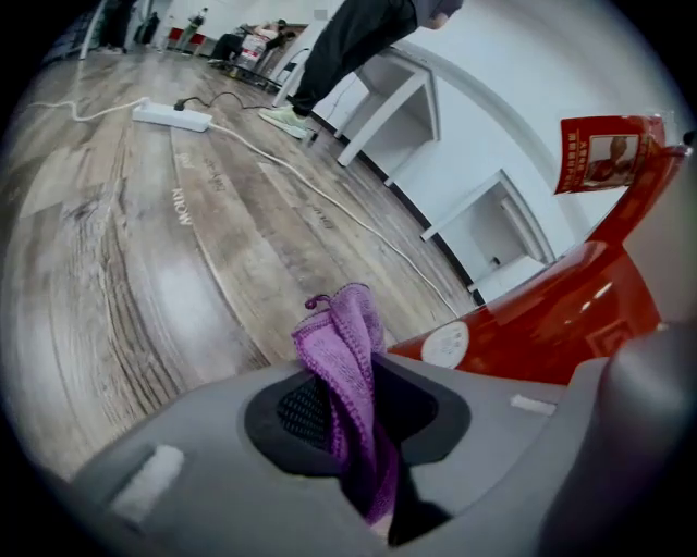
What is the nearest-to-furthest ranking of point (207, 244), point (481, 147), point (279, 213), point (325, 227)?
point (207, 244), point (279, 213), point (325, 227), point (481, 147)

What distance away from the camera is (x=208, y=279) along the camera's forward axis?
0.483 ft

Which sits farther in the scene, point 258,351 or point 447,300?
point 447,300

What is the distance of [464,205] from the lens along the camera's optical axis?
3.076ft

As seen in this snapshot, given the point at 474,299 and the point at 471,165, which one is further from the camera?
the point at 474,299

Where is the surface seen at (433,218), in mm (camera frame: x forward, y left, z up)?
(1523, -836, 569)

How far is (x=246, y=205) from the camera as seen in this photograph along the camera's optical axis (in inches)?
9.60

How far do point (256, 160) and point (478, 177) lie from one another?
177.4 cm

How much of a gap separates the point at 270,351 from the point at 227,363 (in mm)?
47

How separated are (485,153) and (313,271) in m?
1.895

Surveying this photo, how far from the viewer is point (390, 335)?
31.3 cm

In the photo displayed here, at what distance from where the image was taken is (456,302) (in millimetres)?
861

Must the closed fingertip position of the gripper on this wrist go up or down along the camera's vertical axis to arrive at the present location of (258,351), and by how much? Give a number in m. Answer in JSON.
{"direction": "down", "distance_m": 0.028}

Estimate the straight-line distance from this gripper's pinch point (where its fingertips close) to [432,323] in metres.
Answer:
0.460

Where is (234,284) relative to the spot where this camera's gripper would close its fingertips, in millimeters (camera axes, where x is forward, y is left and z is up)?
(59, 145, 41)

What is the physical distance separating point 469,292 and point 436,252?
0.661m

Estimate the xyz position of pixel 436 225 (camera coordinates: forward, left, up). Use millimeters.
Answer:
(1075, -604, 345)

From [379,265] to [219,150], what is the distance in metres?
0.495

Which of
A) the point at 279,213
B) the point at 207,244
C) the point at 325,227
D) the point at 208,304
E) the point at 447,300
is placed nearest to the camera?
the point at 208,304

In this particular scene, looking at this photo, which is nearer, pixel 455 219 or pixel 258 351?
pixel 258 351

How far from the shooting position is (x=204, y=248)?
159 mm

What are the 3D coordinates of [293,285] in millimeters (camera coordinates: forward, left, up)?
(230, 84, -17)

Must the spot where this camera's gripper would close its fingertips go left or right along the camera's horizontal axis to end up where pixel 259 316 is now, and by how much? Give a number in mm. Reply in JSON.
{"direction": "left", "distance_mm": 114}

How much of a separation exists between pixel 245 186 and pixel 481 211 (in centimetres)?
180.2

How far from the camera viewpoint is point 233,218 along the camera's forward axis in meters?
0.212

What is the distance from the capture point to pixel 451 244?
4.960ft

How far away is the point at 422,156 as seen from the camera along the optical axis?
1.364 meters
